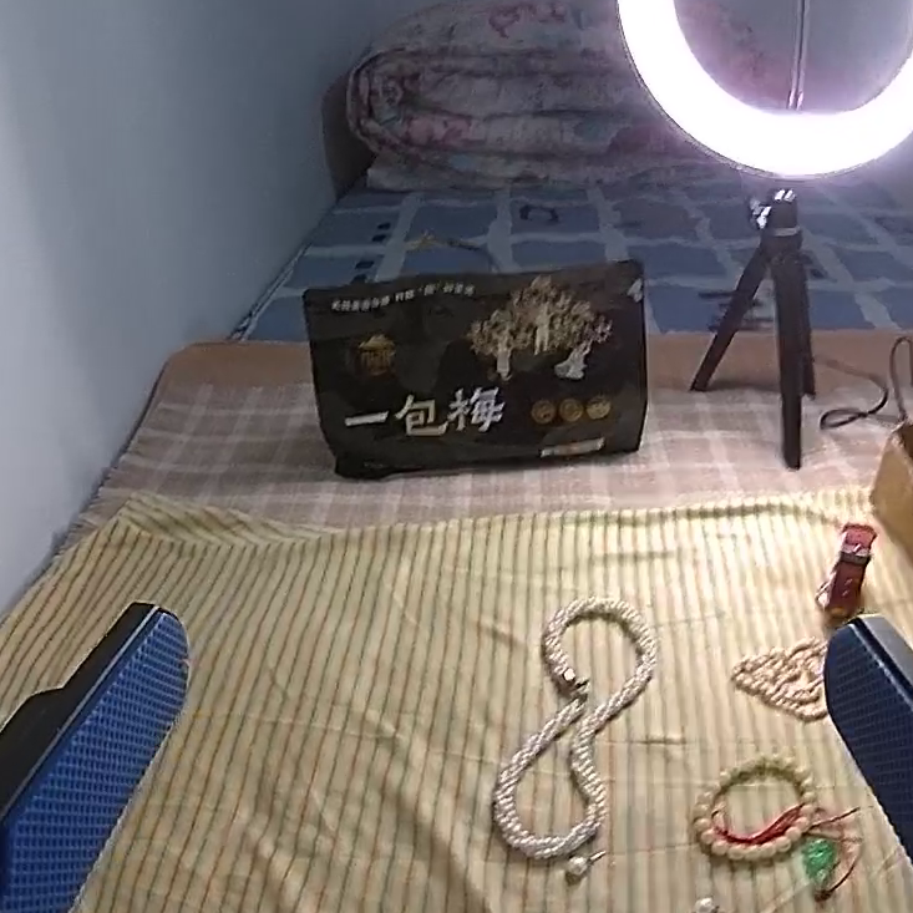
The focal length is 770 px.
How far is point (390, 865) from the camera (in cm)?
29.8
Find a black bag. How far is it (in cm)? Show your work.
Pixel: (436, 371)
Edge pixels: (316, 384), (646, 353)
Span in the image = √((646 - 316)² + (384 - 353)²) = 331 px
Actual span ≈ 23.3 cm
Depth = focal length · actual span / span in the image = 770 · 23.3 / 331 = 54.2 cm
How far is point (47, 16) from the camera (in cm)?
45.2
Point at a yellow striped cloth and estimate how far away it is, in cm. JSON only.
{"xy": [305, 899], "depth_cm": 28.0}
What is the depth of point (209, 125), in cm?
76.6
